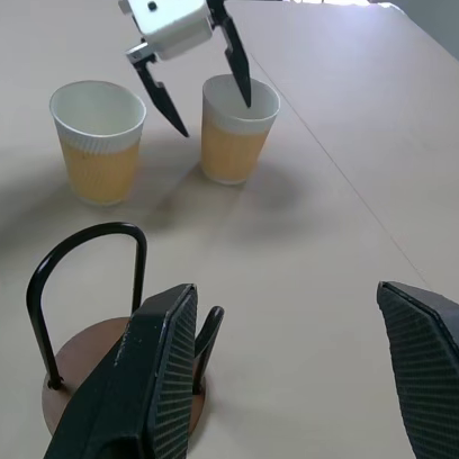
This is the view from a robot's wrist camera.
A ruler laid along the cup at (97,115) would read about 3.9 inches.
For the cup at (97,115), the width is 2.6 inches.
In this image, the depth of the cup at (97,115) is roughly 14.5 inches.
